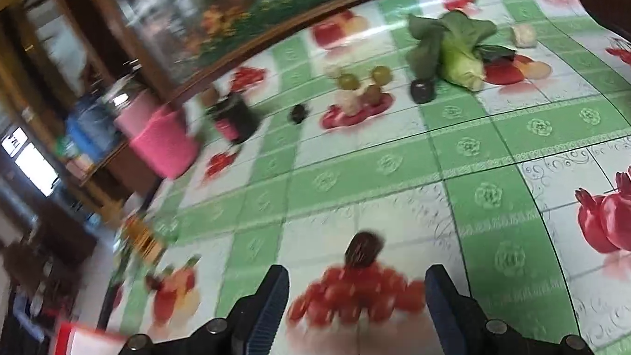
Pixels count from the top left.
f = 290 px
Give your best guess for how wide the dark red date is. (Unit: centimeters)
2.0

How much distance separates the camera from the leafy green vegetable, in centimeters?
24.6

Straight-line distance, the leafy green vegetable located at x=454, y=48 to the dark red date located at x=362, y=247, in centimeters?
21.6

